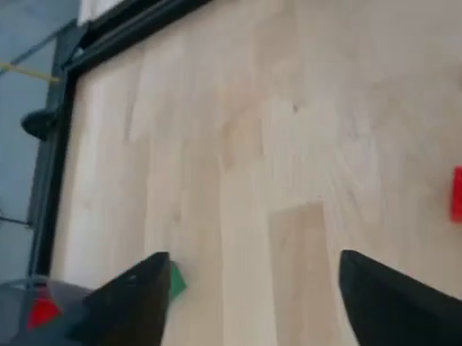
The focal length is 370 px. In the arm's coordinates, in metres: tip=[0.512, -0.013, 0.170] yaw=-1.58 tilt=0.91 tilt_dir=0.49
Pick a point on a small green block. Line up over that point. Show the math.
Small green block: pixel (177, 279)
Spot straight below the gripper: (378, 321)
Error right in the picture ≈ -0.010 m
Error up in the picture ≈ -0.006 m (as if seen from straight overhead; perspective puts the point's pixel above the landing spot)
Picture right, in the arm's axes = (cos(yaw), sin(yaw)) = (cos(-1.58), sin(-1.58)) = (-0.009, -1.000)
Picture up, in the arm's axes = (-sin(yaw), cos(yaw)) = (1.000, -0.009)
Move = error right · picture right + error up · picture up = -0.010 · (-0.009, -1.000) + (-0.006) · (1.000, -0.009) = (-0.006, 0.010) m
New position = tip + move = (0.512, -0.013) + (-0.006, 0.010) = (0.506, -0.003) m
Distance to move = √((-0.006)² + 0.010²) = 0.012 m
Already lined up (within 0.02 m)? 0.012 < 0.02, so yes
